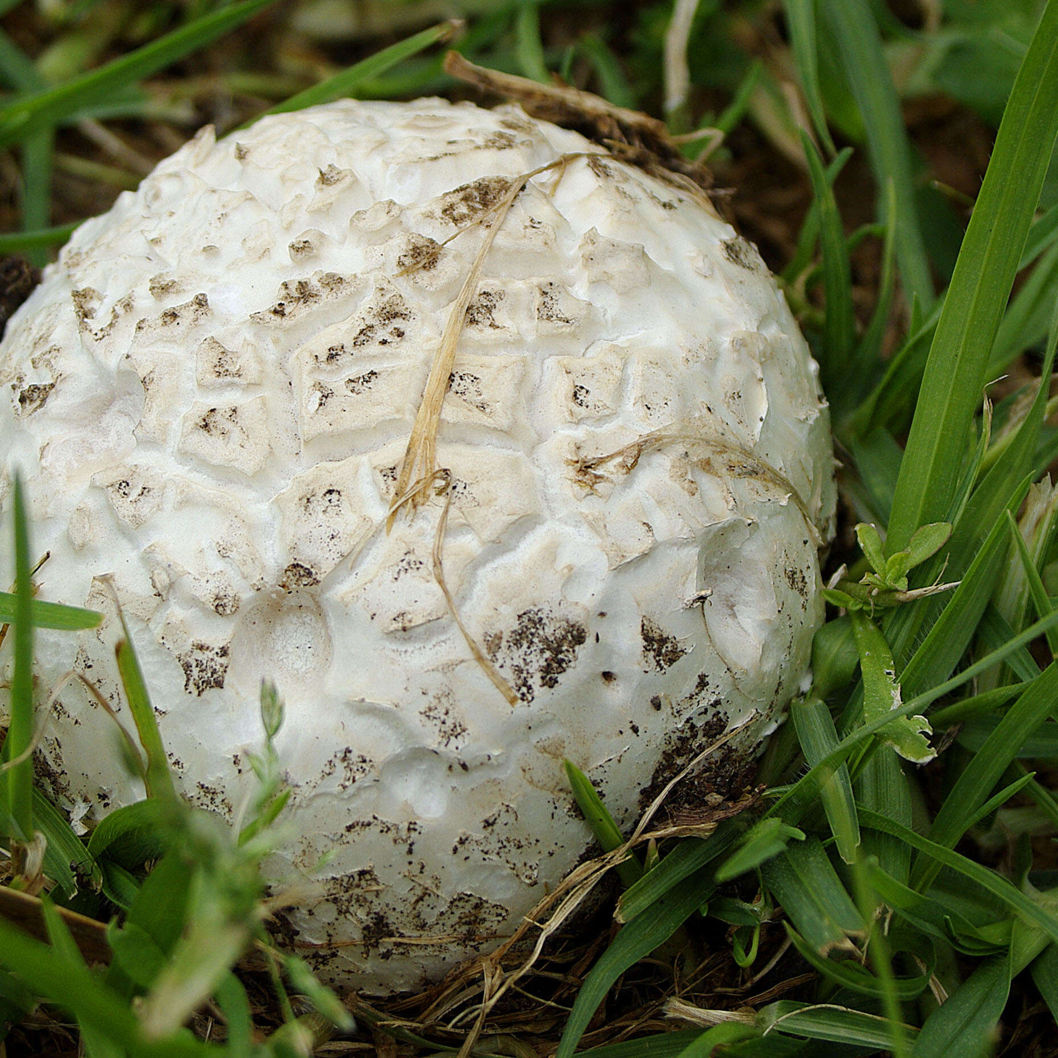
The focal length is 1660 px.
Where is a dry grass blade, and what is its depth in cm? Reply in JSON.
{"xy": [442, 371], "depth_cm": 18.5}
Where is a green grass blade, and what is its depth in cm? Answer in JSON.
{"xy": [20, 674], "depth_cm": 17.1}
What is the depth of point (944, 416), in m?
0.200
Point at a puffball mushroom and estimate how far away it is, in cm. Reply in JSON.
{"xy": [512, 501], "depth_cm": 18.0}
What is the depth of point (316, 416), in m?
0.184
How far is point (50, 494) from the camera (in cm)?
19.1
